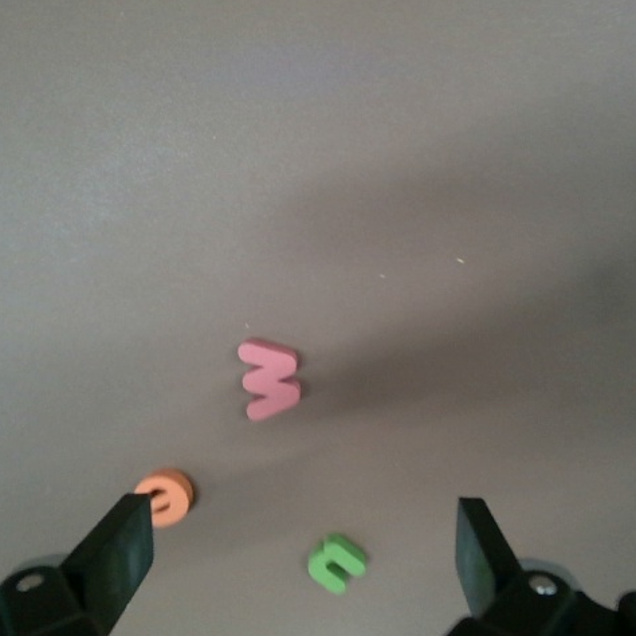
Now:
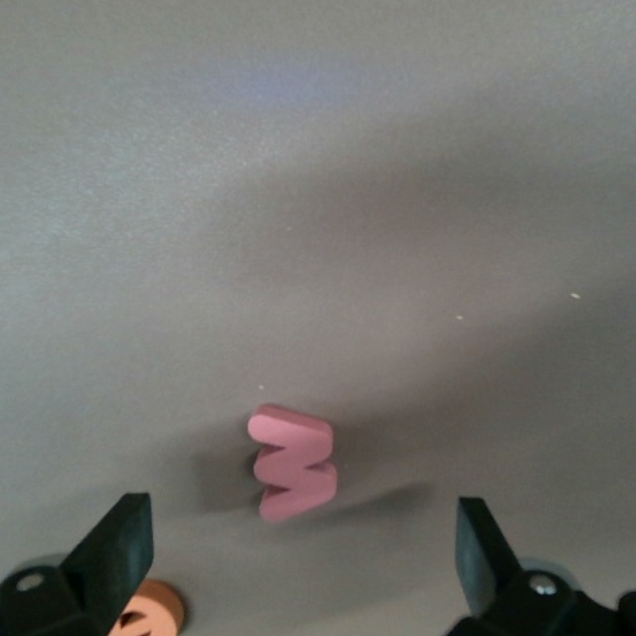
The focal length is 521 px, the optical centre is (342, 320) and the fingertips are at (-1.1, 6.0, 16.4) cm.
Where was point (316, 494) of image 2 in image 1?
[286, 400]
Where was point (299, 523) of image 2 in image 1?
[276, 420]
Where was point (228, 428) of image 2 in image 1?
[224, 354]
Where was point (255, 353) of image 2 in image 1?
[242, 301]
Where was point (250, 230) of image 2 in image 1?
[239, 216]
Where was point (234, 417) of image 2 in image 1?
[226, 346]
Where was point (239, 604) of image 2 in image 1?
[232, 483]
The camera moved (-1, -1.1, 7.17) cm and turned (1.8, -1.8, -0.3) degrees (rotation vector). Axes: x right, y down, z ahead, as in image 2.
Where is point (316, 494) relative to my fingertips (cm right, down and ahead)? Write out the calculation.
In image 1: (286, 400)
Lens distortion: small
With the camera's turn undone = (286, 400) rotated by (-1.8, 1.8, 0.3) degrees = (302, 416)
Disparity in y = 416 - 494 = -78 px
Pixels from centre = 416 - 320 = 96 px
Depth = (focal length * move down - pixels from centre * move ahead) / disparity = (521 * (-1.1) - 96 * 7.17) / (-78) = (-573.1 - 688.32) / (-78) = -1261.42 / (-78) = 16.2 cm
Right of the camera = (x - centre x) * depth / focal length = (316 - 342) * 16.2 / 521 = -0.8 cm
Down from the camera = (y - centre y) * depth / focal length = (494 - 320) * 16.2 / 521 = 5.4 cm
Offset = (right, down, depth) - fingertips = (-0.8, 5.4, 16.2) - (-1.1, 6.0, 16.4) = (0.3, -0.6, -0.2) cm
Between the fingers? yes
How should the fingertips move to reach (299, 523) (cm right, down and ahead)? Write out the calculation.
In image 1: (276, 420)
Lens distortion: small
With the camera's turn undone = (276, 420) rotated by (-1.8, 1.8, 0.3) degrees = (292, 436)
Disparity in y = 436 - 523 = -87 px
Pixels from centre = 436 - 320 = 116 px
Depth = (focal length * move down - pixels from centre * move ahead) / disparity = (521 * (-1.1) - 116 * 7.17) / (-87) = (-573.1 - 831.72) / (-87) = -1404.82 / (-87) = 16.1 cm
Right of the camera = (x - centre x) * depth / focal length = (299 - 342) * 16.1 / 521 = -1.3 cm
Down from the camera = (y - centre y) * depth / focal length = (523 - 320) * 16.1 / 521 = 6.3 cm
Offset = (right, down, depth) - fingertips = (-1.3, 6.3, 16.1) - (-1.1, 6.0, 16.4) = (-0.2, 0.3, -0.3) cm
Between the fingers? yes
